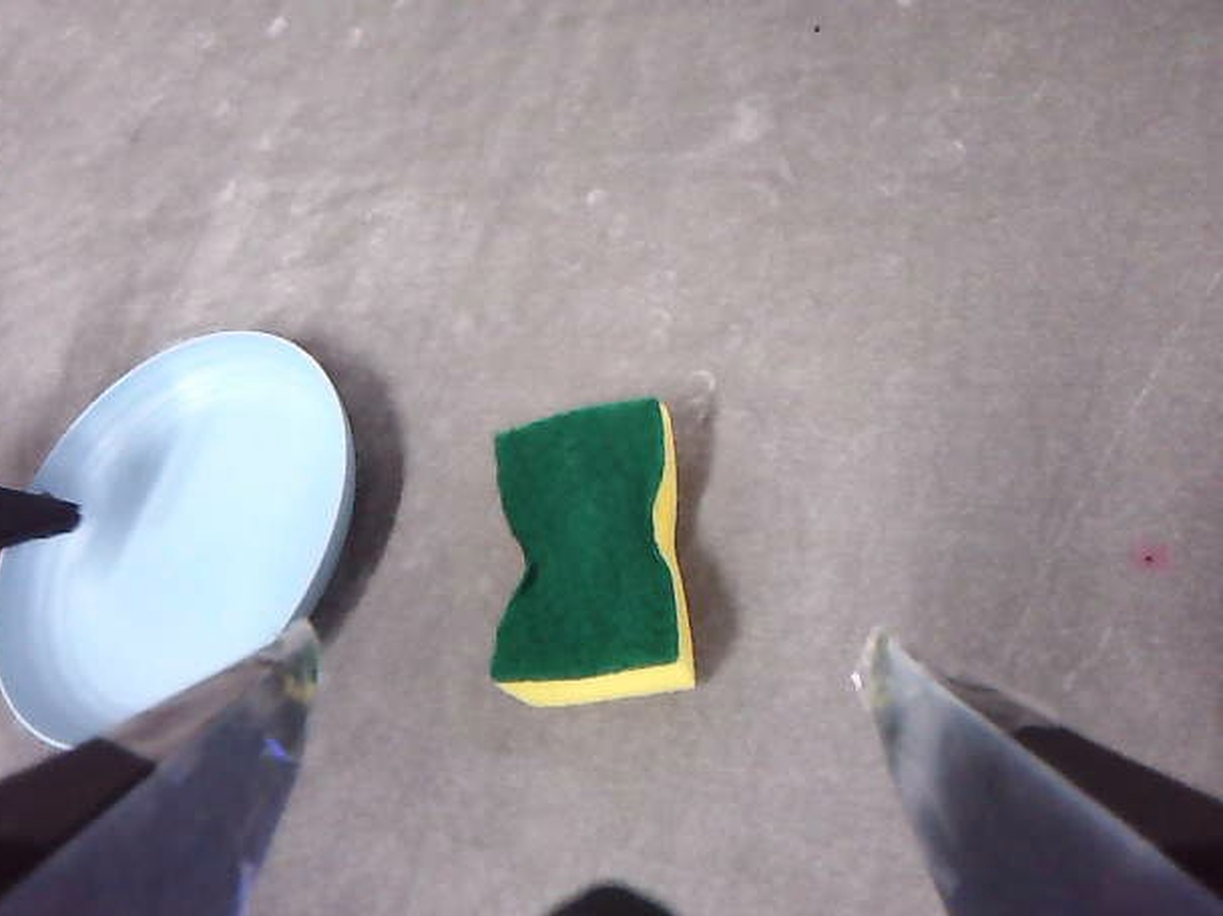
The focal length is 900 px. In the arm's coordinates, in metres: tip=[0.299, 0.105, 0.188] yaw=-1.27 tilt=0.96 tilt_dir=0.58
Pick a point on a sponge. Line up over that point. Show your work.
Sponge: at (593, 547)
Going straight down, the gripper lands at: (800, 847)
Gap right in the image ~ -0.053 m
Gap up in the image ~ 0.092 m
Image right, in the arm's axes = (cos(yaw), sin(yaw)) = (cos(-1.27), sin(-1.27)) = (0.296, -0.955)
Image up, in the arm's axes = (-sin(yaw), cos(yaw)) = (0.955, 0.296)
Move = gap right * image right + gap up * image up = -0.053 * (0.296, -0.955) + 0.092 * (0.955, 0.296) = (0.072, 0.078) m
Target = tip + move = (0.299, 0.105) + (0.072, 0.078) = (0.371, 0.183) m
Length of the move = sqrt(0.072**2 + 0.078**2) = 0.106 m
Already lined up (within 0.02 m)? 0.106 >= 0.02, so no
